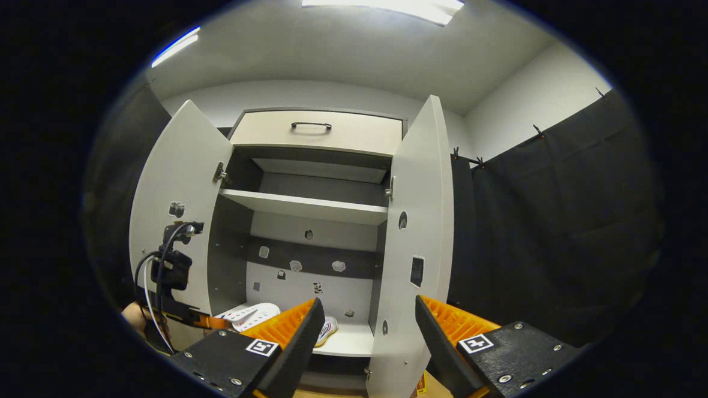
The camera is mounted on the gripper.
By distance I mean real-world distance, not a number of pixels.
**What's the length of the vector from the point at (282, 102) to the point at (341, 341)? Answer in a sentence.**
The real-world distance between the point at (282, 102) and the point at (341, 341) is approximately 215 cm.

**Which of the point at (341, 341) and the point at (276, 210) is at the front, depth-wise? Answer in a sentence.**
Looking at the point at (341, 341) and the point at (276, 210), what sits nearer the lens is the point at (341, 341).

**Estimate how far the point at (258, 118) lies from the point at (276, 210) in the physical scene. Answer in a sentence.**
The 3D distance between the point at (276, 210) and the point at (258, 118) comes to 38 cm.

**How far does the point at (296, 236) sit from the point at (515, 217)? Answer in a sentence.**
A string stretched from the point at (515, 217) to the point at (296, 236) would measure 100 cm.

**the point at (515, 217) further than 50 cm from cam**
yep

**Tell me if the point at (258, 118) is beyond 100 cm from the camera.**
nope

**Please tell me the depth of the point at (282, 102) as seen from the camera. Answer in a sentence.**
In this image, the depth of the point at (282, 102) is roughly 165 cm.

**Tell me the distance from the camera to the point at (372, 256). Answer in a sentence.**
The depth of the point at (372, 256) is 71 cm.

